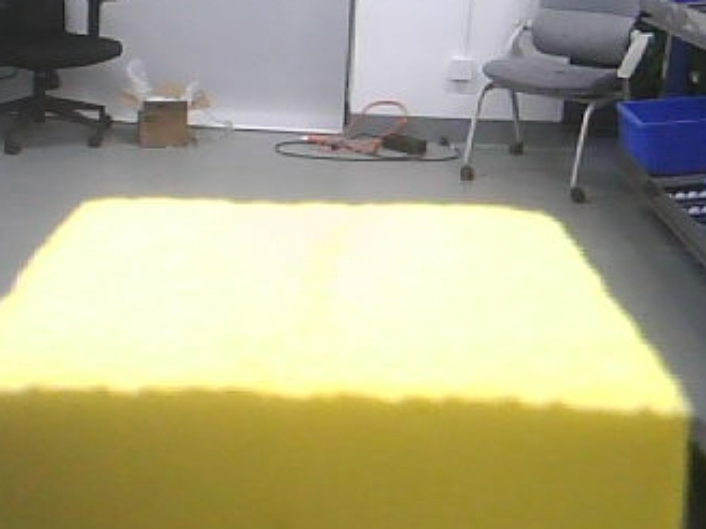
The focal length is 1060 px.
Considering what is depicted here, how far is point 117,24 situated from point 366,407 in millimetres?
4239

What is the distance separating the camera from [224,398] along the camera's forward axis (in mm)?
69

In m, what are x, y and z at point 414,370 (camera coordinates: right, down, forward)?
(0.004, 0.007, 0.073)

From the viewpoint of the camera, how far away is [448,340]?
7.7 cm

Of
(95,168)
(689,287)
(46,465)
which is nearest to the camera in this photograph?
(46,465)

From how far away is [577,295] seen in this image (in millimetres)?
88

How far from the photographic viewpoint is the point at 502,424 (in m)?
0.071

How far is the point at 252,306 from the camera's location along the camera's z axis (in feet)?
0.266

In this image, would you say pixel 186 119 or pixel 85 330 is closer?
pixel 85 330

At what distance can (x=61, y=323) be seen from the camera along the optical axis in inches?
3.05

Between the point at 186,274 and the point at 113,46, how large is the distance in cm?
405.8

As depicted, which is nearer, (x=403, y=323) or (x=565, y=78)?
(x=403, y=323)

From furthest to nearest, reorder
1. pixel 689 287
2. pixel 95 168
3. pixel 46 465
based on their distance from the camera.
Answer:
pixel 95 168
pixel 689 287
pixel 46 465

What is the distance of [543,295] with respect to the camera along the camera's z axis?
0.086 metres

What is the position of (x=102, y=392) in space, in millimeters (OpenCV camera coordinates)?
(-16, 8, 69)

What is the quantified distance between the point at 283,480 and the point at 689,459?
0.141 feet

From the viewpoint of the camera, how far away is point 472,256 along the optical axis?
0.304 ft

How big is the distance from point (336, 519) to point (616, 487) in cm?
1.9

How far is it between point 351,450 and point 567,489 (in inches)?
0.58

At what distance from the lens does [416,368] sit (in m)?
0.073

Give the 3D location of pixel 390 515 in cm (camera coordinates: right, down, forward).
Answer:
(0.2, 1.7, 7.3)

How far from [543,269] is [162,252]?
0.033 metres
